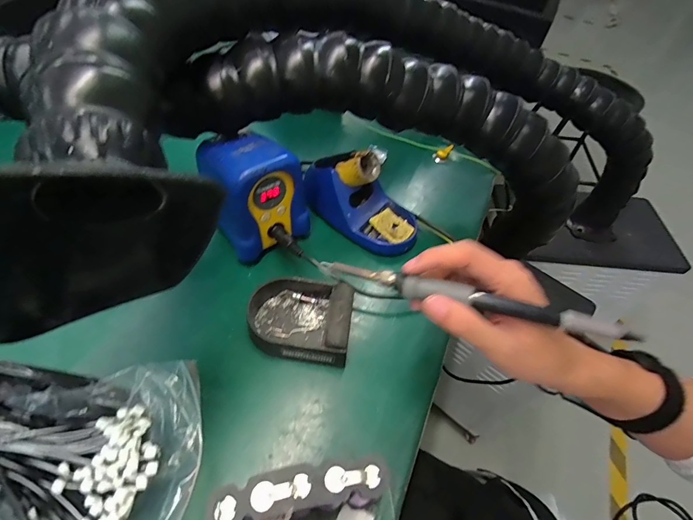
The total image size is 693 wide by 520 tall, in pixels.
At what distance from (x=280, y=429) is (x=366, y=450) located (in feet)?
0.247

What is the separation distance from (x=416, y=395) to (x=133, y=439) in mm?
228

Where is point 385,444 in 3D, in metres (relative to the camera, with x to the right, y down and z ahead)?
(0.033, 0.159, 0.318)

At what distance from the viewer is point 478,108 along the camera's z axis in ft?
1.362

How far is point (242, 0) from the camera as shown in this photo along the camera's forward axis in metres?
0.340

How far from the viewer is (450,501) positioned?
1.403ft

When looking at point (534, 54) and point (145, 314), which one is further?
point (534, 54)

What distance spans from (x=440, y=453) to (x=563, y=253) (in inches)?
25.43

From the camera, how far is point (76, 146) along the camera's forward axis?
19.2 cm

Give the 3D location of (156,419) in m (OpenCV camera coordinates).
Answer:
(-0.132, 0.111, 0.258)

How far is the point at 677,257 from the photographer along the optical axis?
936 mm

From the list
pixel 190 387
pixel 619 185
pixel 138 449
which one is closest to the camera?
pixel 138 449

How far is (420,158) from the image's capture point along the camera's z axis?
594mm

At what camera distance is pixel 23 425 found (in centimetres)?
27.7

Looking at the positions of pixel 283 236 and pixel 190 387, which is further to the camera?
pixel 283 236

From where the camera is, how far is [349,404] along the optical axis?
33.5cm

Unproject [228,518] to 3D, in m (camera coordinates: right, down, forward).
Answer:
(-0.068, 0.149, 0.213)

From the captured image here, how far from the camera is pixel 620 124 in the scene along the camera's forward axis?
737 millimetres

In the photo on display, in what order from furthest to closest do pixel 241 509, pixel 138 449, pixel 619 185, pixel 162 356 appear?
pixel 619 185, pixel 162 356, pixel 138 449, pixel 241 509

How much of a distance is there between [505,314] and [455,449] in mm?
971

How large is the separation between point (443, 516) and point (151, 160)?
1.485ft

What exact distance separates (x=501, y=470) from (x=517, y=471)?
0.137ft
